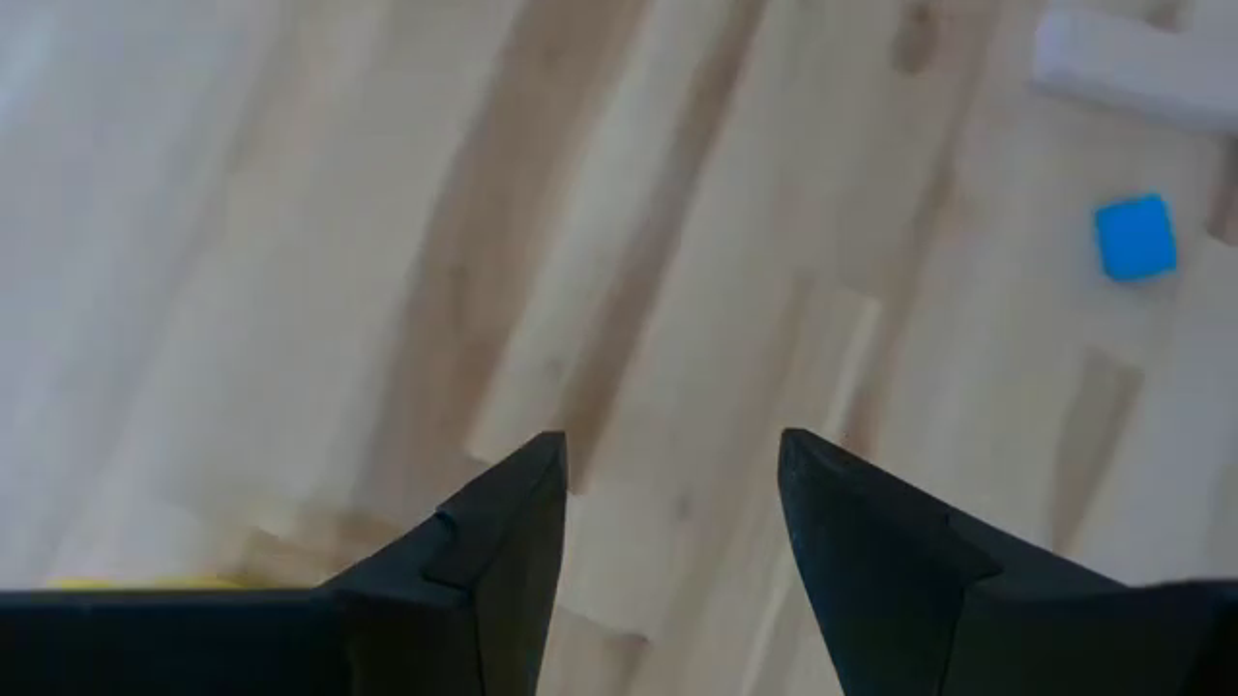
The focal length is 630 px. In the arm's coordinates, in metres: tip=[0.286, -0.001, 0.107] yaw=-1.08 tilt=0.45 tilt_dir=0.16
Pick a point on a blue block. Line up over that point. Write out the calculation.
Blue block: pixel (1132, 221)
Going straight down, the gripper lands at: (600, 430)
Error right in the picture ≈ 0.222 m
Error up in the picture ≈ 0.085 m
Picture right, in the arm's axes = (cos(yaw), sin(yaw)) = (cos(-1.08), sin(-1.08)) = (0.471, -0.882)
Picture up, in the arm's axes = (-sin(yaw), cos(yaw)) = (0.882, 0.471)
Move = error right × picture right + error up × picture up = 0.222 × (0.471, -0.882) + 0.085 × (0.882, 0.471) = (0.180, -0.156) m
Target = tip + move = (0.286, -0.001) + (0.180, -0.156) = (0.466, -0.157) m
Distance to move = √(0.180² + (-0.156)²) = 0.238 m
Lined up to begin with (within 0.02 m)? 0.238 ≥ 0.02, so no
